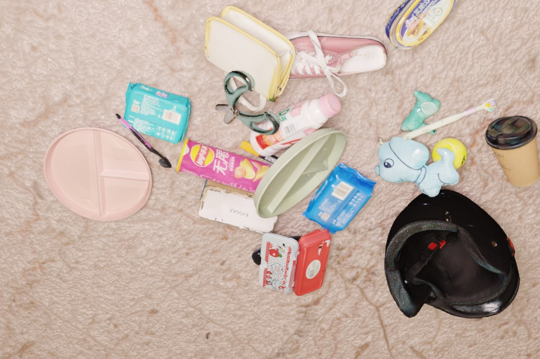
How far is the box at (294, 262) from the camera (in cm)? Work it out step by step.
Opposite edges: (258, 256), (328, 256)
True size parallel to the image plane ≈ 15.5 cm
Size in the image = 328 − 258 = 70 px
Focal length ≈ 530 px
Depth = focal length × true size / size in the image = 530 × 15.5 / 70 = 117.4 cm
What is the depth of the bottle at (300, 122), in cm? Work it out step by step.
Opposite edges: (253, 149), (338, 97)
True size parallel to the image plane ≈ 18.9 cm
Size in the image = √((338 − 253)² + (149 − 97)²) = 100 px
Depth = focal length × true size / size in the image = 530 × 18.9 / 100 = 100.2 cm
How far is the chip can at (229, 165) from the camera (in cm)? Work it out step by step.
Opposite edges: (180, 153), (261, 178)
True size parallel to the image plane ≈ 17.4 cm
Size in the image = √((261 − 180)² + (178 − 153)²) = 85 px
Depth = focal length × true size / size in the image = 530 × 17.4 / 85 = 108.5 cm
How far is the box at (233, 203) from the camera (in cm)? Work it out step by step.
Opposite edges: (200, 197), (277, 220)
True size parallel to the image plane ≈ 17.1 cm
Size in the image = √((277 − 200)² + (220 − 197)²) = 80 px
Depth = focal length × true size / size in the image = 530 × 17.1 / 80 = 113.3 cm
